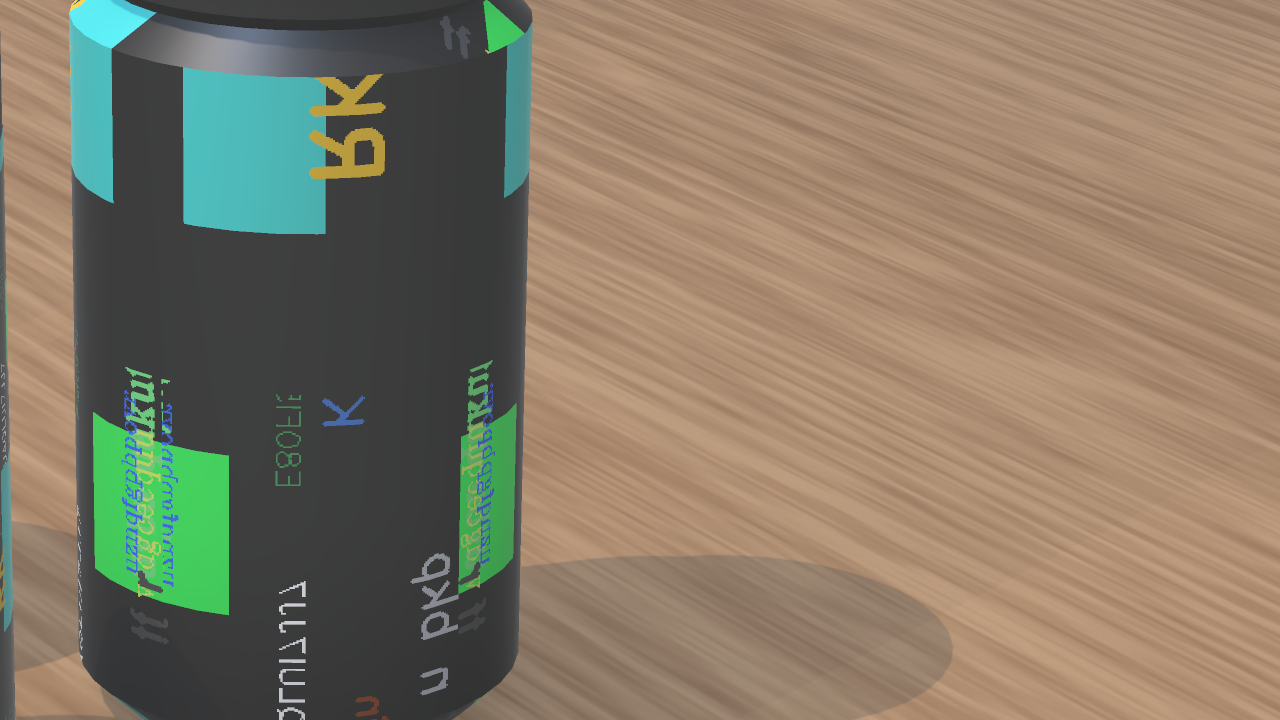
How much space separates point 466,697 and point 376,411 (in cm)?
4.9

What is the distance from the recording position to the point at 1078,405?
2.436 ft

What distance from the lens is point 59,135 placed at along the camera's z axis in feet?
2.855

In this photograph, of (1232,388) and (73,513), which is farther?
(1232,388)

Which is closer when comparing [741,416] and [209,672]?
[209,672]

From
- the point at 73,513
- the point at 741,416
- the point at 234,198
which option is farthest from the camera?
the point at 741,416

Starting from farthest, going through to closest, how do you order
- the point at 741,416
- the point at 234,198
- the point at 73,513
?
the point at 741,416 → the point at 73,513 → the point at 234,198

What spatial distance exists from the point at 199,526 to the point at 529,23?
3.21 inches

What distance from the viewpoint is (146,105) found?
1.868 ft

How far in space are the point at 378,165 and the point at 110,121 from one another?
37mm

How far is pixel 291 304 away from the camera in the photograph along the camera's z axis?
57.3cm

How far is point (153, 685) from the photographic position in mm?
598

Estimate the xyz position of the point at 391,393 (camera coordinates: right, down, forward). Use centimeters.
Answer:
(-3.3, 0.4, 58.0)

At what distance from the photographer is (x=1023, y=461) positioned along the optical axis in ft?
2.352

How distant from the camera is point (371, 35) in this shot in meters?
0.566

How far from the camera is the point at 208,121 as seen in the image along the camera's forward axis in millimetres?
566

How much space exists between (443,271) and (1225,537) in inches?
6.56

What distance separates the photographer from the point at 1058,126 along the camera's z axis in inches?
35.33

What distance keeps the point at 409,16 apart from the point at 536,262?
0.240 meters

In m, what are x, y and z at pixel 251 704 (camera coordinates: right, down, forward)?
(-0.053, 0.047, 0.593)

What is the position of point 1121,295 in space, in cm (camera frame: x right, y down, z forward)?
(8.9, -1.2, 79.8)

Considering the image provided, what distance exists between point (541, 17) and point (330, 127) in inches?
15.83
